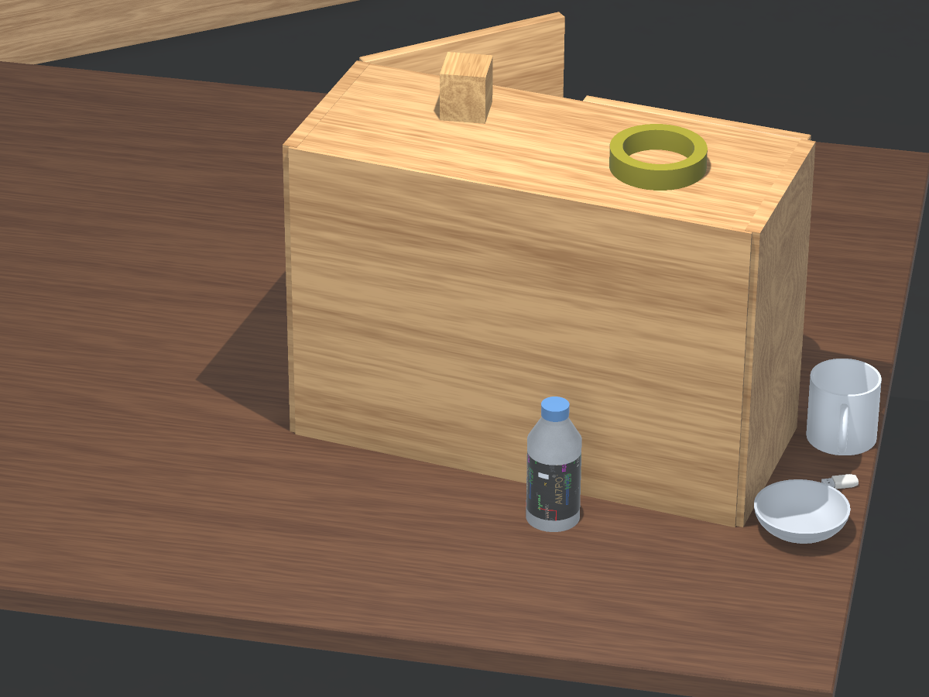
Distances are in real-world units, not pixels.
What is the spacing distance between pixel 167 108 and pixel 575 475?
1092 mm

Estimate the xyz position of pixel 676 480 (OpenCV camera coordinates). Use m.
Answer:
(0.229, 0.142, 3.733)

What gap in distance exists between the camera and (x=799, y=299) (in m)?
3.787

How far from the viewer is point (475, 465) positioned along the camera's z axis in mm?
3820

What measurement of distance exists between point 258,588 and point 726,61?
9.634 ft

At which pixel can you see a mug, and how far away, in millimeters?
[843, 406], 3813 millimeters

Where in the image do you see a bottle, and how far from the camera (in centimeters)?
(553,469), 368.5 centimeters

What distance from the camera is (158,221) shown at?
169.26 inches

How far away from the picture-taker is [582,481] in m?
3.778

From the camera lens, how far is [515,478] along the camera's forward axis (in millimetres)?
3810

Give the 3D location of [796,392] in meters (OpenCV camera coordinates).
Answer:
(0.371, 0.049, 3.866)

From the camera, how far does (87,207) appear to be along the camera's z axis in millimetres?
4327

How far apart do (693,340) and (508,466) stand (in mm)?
291

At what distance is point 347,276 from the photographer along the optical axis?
12.313ft

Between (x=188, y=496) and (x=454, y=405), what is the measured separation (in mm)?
308

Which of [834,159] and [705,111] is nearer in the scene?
[834,159]

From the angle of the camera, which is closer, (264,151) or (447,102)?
(447,102)

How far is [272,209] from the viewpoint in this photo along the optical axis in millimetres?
4325

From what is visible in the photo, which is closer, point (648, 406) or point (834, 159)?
point (648, 406)
